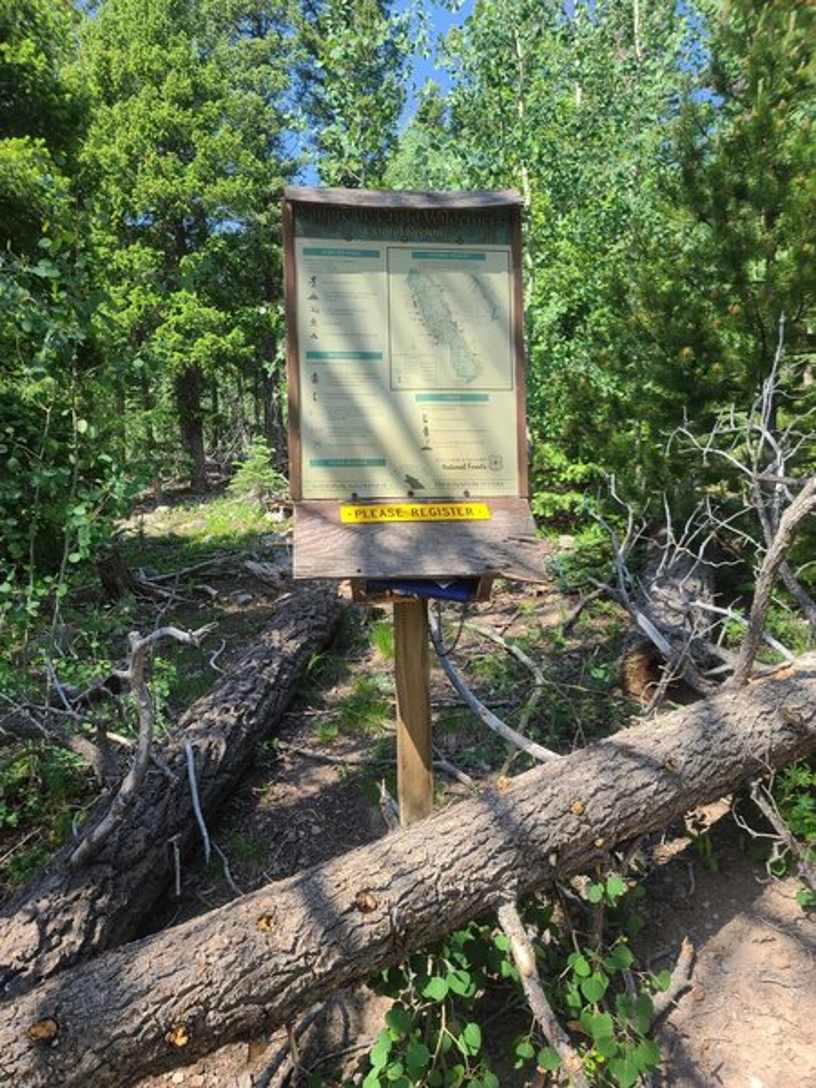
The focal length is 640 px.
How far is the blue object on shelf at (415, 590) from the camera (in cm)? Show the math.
Opposite edges: (365, 590), (477, 590)
Real size ~ 35.7 cm
Apparent size = 477 - 365 = 112 px
Depth = focal length * real size / apparent size = 640 * 35.7 / 112 = 204.0 cm
